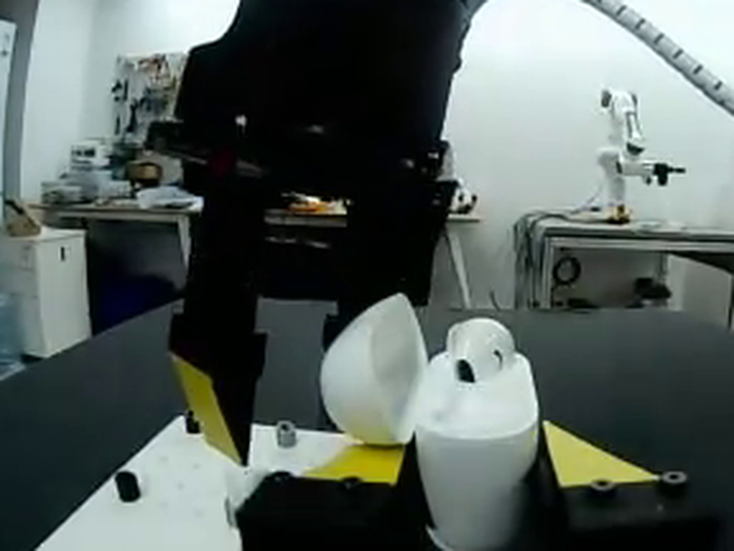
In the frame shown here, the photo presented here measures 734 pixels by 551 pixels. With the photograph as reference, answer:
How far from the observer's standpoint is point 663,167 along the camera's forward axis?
2.235 meters

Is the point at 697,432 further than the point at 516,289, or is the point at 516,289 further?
the point at 516,289

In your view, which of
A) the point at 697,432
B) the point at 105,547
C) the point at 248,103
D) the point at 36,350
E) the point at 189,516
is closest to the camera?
the point at 248,103

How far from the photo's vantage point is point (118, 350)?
47.1 centimetres

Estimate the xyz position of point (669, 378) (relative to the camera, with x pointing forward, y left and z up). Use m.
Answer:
(0.397, -0.249, -0.093)

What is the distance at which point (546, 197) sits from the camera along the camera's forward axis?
287.0 cm

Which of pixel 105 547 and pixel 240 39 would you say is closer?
pixel 240 39

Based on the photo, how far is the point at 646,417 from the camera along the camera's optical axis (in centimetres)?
33.4

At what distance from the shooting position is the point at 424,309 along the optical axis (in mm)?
662

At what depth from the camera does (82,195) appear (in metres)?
2.953

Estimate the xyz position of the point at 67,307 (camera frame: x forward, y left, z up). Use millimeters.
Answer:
(2524, 1595, -197)

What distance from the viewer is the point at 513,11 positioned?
2802mm

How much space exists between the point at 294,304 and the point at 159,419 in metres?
0.349

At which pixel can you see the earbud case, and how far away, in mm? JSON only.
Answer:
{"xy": [475, 468], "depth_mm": 108}

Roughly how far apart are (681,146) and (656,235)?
3.500ft

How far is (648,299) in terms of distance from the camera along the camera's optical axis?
271.9 centimetres

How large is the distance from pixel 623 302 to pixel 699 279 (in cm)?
47.6

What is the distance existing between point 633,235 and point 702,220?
1079mm
